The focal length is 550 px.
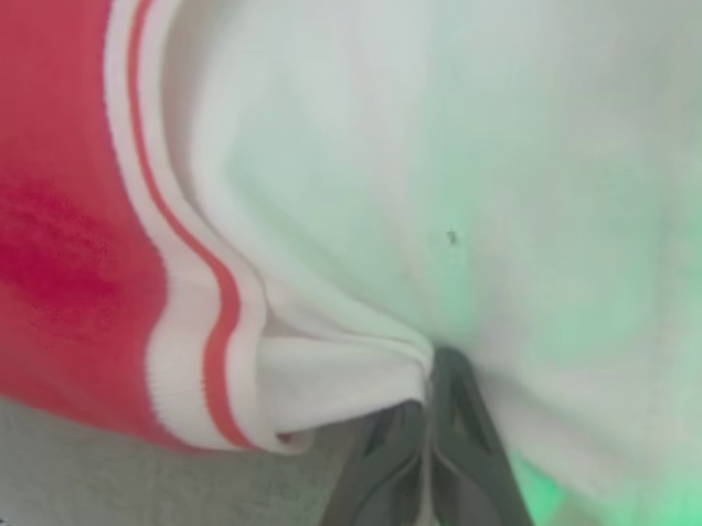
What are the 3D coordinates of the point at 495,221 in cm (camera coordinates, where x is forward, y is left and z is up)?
(8.4, -2.3, 0.6)

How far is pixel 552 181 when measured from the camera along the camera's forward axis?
0.274 feet

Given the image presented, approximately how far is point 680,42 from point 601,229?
0.03 meters

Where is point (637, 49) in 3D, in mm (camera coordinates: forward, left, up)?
(74, -41, 31)

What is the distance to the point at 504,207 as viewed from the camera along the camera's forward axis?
84 millimetres

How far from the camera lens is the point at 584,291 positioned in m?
0.08

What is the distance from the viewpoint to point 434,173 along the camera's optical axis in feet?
0.28

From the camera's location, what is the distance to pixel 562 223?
84 millimetres

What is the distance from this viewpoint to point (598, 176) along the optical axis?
8.1cm

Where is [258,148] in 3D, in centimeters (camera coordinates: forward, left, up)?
(9.4, 1.5, 1.9)

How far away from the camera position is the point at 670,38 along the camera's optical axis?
72mm

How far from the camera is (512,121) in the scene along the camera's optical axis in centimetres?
8.2

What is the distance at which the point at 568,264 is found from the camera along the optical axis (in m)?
0.08
